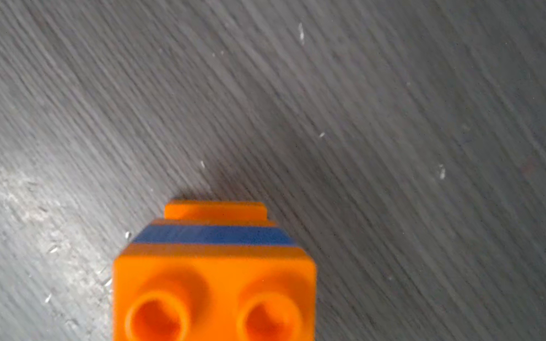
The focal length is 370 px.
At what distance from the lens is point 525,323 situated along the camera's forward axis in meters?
0.131

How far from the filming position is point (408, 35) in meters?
0.119

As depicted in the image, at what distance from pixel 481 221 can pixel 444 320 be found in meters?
0.032

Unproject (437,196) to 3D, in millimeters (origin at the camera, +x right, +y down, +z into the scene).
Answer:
(50, 8, 124)

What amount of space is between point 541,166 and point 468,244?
3.1cm

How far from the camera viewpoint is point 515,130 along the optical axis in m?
0.125

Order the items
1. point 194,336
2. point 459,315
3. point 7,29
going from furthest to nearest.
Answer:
point 459,315 > point 7,29 > point 194,336

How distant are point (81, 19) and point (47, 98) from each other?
25 mm

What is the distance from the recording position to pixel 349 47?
11.8 cm

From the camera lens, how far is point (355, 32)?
118mm

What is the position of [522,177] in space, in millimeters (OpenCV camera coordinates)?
(75, 2, 127)

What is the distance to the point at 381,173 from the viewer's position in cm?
12.2

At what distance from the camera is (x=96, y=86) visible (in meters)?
0.110

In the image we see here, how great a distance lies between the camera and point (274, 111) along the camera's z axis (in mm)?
117

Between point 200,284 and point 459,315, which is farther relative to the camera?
point 459,315

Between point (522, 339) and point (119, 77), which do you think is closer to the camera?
point (119, 77)

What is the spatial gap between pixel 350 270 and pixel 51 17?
120 mm

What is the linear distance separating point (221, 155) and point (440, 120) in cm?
6.8

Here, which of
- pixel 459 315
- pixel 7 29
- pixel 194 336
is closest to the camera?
pixel 194 336

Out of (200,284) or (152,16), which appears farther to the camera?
(152,16)

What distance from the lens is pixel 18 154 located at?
109mm

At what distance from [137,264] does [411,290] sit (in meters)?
0.099

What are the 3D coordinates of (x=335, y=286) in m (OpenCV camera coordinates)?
(0.019, 0.035, 0.124)
